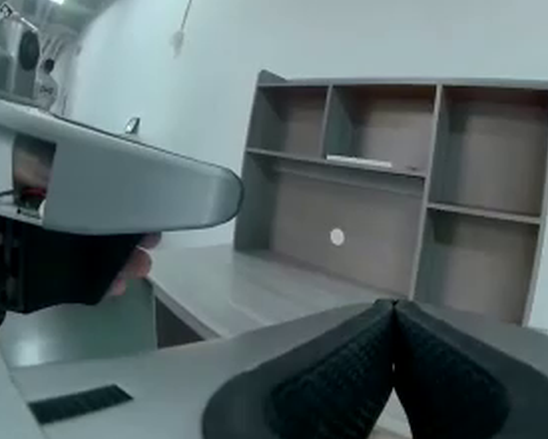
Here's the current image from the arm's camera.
In terms of distance from the camera, by what margin does the spot at (483, 278) exceed the spot at (523, 126) in cm? Digits only.
11.1
How far is the spot at (523, 126) from the spot at (365, 322) in cm? Digits only.
72.0
From the camera, how far is the spot at (367, 134) in cm? Digits only.
82.8
Depth reading at the spot at (365, 322) in cm? Digits only.
10.2
How much farther than the spot at (473, 244) is the spot at (291, 38) from the camera in cm? Digits only.
38.4
